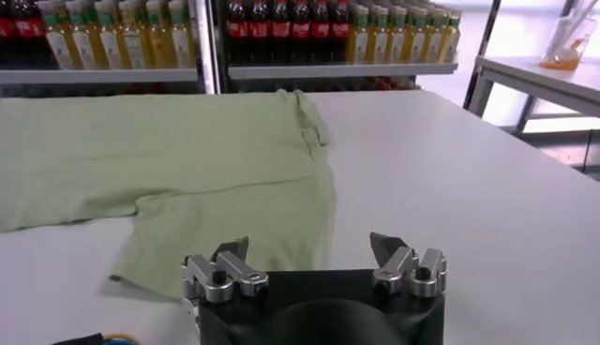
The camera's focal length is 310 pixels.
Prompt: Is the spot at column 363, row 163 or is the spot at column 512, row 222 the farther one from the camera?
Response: spot at column 363, row 163

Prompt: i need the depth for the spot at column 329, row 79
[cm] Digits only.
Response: 140.1

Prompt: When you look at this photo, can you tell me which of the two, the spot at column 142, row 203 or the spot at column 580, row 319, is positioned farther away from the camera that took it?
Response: spot at column 142, row 203

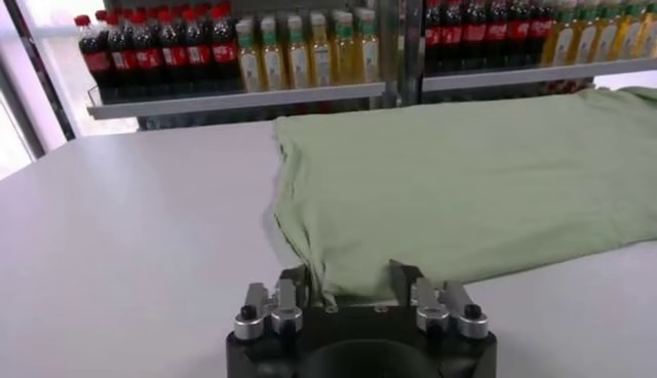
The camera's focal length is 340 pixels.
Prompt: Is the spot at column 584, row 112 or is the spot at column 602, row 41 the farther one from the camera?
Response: spot at column 602, row 41

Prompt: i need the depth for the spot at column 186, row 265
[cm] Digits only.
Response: 27.0

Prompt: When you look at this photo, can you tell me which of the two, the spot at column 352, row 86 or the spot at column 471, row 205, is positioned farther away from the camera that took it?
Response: spot at column 352, row 86

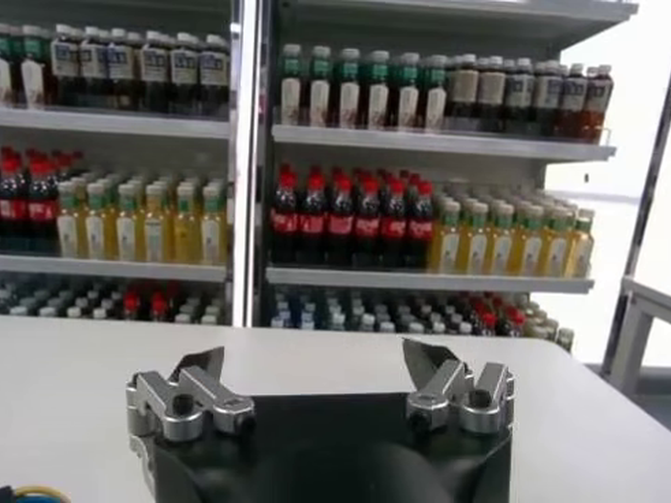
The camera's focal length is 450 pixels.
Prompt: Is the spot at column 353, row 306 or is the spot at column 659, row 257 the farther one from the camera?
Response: spot at column 659, row 257

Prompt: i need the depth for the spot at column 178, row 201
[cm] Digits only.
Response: 115.4

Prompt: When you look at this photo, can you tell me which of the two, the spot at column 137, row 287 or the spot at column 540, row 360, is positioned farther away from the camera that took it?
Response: spot at column 137, row 287

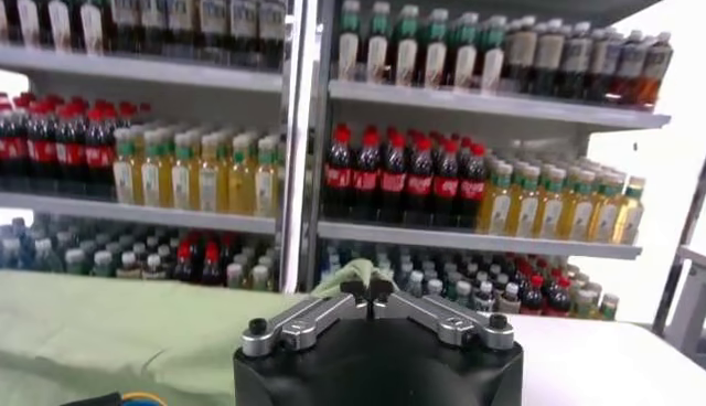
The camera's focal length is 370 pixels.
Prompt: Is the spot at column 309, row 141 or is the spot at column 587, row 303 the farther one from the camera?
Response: spot at column 587, row 303

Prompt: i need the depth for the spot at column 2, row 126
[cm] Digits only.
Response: 91.5

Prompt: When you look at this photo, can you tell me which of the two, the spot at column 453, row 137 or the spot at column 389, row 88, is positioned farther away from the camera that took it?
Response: spot at column 453, row 137

